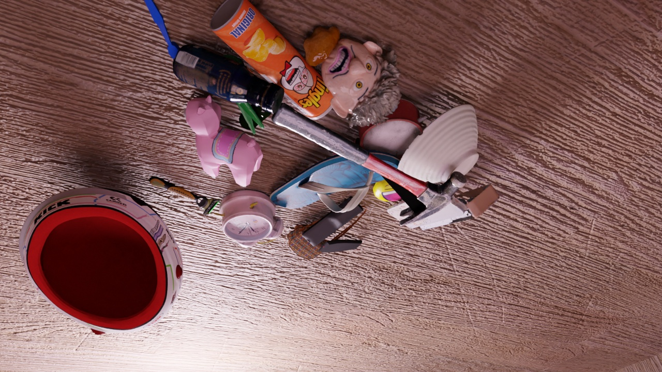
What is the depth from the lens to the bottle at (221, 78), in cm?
68.0
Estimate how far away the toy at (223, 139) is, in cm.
79.1
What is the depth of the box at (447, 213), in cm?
94.2
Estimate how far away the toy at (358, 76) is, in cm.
70.8
